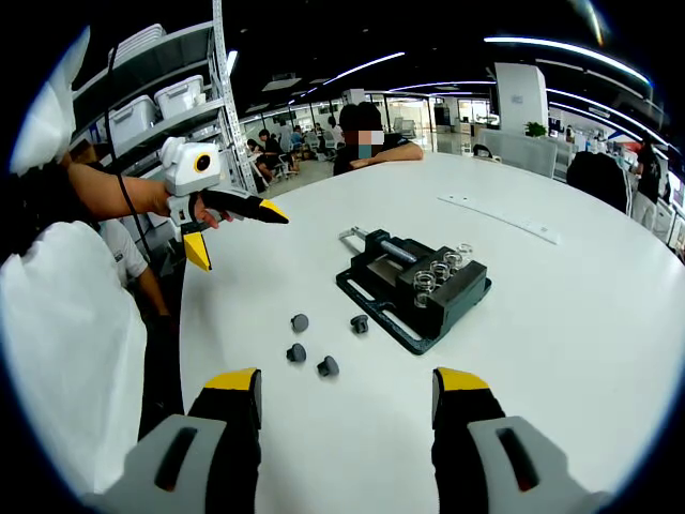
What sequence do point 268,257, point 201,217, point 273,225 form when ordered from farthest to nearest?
1. point 273,225
2. point 268,257
3. point 201,217

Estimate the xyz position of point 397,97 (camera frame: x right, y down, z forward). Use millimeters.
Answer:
(1249, -4036, 4311)

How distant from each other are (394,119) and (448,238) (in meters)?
5.535

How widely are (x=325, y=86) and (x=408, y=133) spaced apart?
2255 millimetres

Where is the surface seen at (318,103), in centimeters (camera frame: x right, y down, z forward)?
(-67.4, -393.0, 449.0)

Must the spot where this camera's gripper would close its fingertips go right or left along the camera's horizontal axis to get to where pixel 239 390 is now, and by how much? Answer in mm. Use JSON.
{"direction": "left", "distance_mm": 50}

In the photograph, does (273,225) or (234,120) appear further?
(234,120)

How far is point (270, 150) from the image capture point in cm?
382.6

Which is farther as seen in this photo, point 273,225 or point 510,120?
point 510,120

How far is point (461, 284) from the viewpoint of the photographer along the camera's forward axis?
191mm

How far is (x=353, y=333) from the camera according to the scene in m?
0.223

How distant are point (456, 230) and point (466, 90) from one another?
577.3 centimetres

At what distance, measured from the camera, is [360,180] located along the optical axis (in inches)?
26.89

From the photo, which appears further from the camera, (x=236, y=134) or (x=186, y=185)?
(x=236, y=134)

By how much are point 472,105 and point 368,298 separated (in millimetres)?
5857

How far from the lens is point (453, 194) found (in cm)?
48.4

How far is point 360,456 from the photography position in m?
0.120

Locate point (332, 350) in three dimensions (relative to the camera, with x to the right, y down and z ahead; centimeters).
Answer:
(-1.3, 8.4, 20.9)

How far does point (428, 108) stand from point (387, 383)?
602.4 centimetres

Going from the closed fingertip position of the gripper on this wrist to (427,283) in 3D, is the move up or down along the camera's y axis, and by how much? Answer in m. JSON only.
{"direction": "up", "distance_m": 0.045}

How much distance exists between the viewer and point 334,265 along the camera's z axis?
32.8 centimetres

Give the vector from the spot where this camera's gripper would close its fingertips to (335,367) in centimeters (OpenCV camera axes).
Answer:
(-1.3, 2.8, 5.8)

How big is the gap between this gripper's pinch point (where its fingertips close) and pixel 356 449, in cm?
7.5

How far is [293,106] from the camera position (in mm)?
4407

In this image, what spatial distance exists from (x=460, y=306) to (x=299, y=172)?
4.546m

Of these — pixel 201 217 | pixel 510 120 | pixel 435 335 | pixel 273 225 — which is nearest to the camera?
pixel 435 335

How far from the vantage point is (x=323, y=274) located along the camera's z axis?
0.314m
